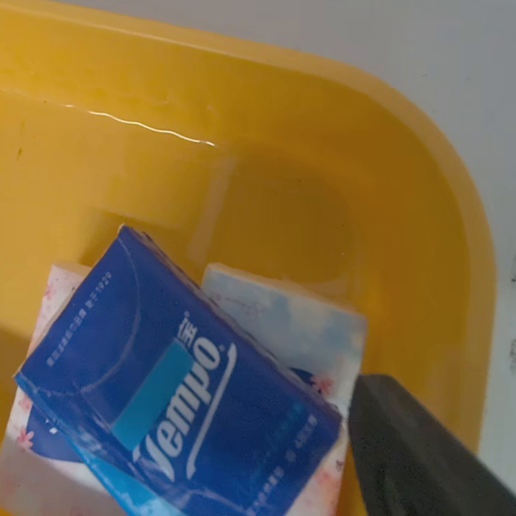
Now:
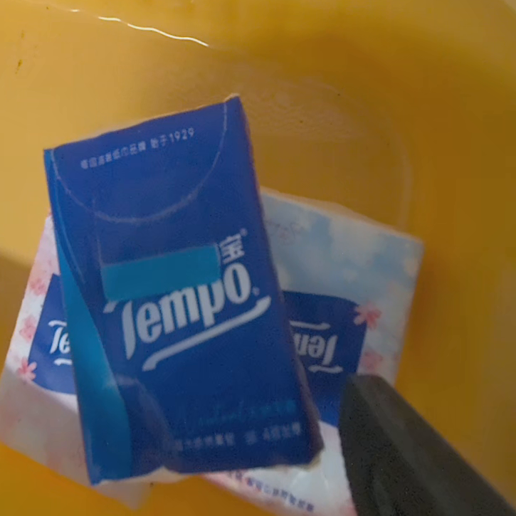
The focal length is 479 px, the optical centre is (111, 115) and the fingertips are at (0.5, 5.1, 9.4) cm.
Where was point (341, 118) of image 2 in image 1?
[300, 201]
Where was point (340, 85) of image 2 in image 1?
[297, 173]
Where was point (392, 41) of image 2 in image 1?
[330, 143]
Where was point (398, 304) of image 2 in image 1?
[347, 373]
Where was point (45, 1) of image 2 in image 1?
[42, 97]
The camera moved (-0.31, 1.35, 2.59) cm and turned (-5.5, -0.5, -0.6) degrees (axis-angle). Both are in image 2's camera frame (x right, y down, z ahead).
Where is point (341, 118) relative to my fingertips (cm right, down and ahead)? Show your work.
Same point in image 1: (300, 201)
Lens distortion: small
With the camera's turn undone = (300, 201) rotated by (5.5, 0.5, 0.6) degrees = (302, 156)
Shift in x = 302 − 341 = -39 px
Pixels from centre = 302 − 111 = 191 px
Depth = (focal length × move right − pixels from centre × move ahead) ÷ shift = (479 × (-0.31) − 191 × 2.59) ÷ (-39) = (-148.49 − 494.69) ÷ (-39) = -643.18 ÷ (-39) = 16.5 cm
Right of the camera = (x − centre x) × depth ÷ focal length = (341 − 111) × 16.5 ÷ 479 = 7.9 cm
Down from the camera = (y − centre y) × depth ÷ focal length = (118 − 115) × 16.5 ÷ 479 = 0.1 cm
From the fingertips = (right, down, depth) − fingertips = (7.9, 0.1, 16.5) − (0.5, 5.1, 9.4) = (7.4, -5.0, 7.1) cm
If I closed now, would that point be between the fingertips? no
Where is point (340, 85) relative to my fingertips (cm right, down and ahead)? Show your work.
Same point in image 1: (297, 173)
Lens distortion: small, but non-square pixels can throw off triangulation
Estimated depth ≈ 16.1 cm
Right of the camera = (x − centre x) × depth ÷ focal length = (340 − 111) × 16.1 ÷ 479 = 7.7 cm
Down from the camera = (y − centre y) × depth ÷ focal length = (85 − 115) × 16.1 ÷ 479 = -1.0 cm
From the fingertips = (right, down, depth) − fingertips = (7.7, -1.0, 16.1) − (0.5, 5.1, 9.4) = (7.2, -6.1, 6.7) cm
If I closed now, would that point be between the fingertips? no
